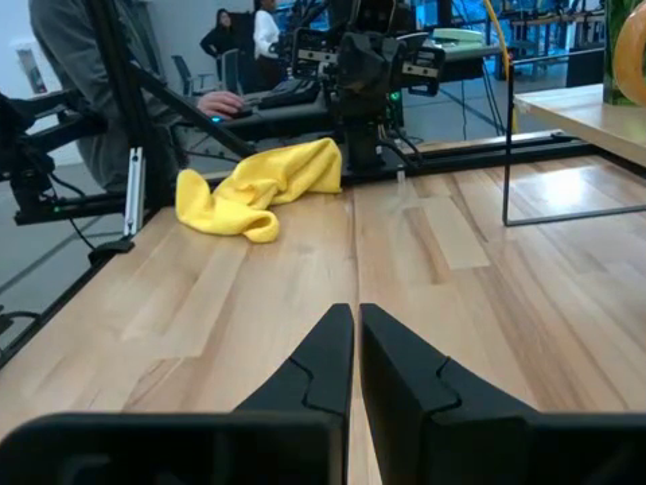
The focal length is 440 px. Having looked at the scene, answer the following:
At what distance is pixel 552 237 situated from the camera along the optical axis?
0.48 metres

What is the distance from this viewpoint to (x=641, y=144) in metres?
0.27

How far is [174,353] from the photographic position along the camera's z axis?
15.13 inches

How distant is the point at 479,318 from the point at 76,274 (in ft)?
1.65

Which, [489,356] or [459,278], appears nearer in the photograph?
[489,356]

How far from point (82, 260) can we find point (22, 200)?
0.831 ft

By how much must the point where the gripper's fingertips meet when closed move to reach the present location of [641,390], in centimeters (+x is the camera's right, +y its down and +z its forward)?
(19.7, 7.6, 17.5)

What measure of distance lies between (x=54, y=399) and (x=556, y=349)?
1.297ft

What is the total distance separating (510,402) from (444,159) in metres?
0.71

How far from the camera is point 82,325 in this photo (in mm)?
447

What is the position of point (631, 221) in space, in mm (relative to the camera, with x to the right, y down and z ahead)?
(343, -23, 487)

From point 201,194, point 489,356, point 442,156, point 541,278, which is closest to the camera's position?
point 489,356

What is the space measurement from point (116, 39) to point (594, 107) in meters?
0.63

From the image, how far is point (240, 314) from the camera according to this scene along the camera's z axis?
429 mm

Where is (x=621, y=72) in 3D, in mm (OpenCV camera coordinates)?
(184, -105, 271)

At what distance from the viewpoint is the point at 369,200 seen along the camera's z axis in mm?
661

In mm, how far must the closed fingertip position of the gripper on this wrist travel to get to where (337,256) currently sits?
403

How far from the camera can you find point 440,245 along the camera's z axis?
497 millimetres

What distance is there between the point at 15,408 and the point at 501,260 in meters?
0.46

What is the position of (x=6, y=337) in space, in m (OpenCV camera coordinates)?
(-0.310, 0.093, 0.422)

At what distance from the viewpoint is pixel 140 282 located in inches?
20.39

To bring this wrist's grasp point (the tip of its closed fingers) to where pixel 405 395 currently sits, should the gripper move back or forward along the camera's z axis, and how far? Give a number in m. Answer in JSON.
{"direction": "back", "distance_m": 0.040}

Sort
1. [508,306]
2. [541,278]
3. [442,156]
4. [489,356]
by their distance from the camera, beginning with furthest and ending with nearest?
[442,156] > [541,278] > [508,306] > [489,356]

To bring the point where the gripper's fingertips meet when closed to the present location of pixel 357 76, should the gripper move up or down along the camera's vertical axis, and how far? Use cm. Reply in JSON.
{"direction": "up", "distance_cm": 21.1}

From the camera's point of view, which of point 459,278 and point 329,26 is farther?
point 329,26

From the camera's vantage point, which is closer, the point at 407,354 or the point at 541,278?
the point at 407,354

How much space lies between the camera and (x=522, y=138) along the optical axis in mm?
785
